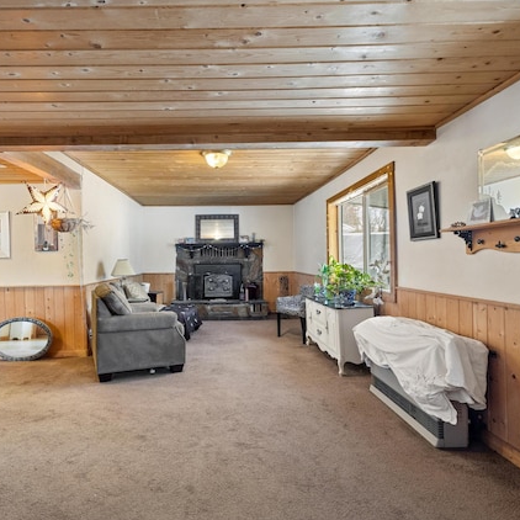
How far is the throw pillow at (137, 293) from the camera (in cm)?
565.8
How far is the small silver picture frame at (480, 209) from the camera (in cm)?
236.3
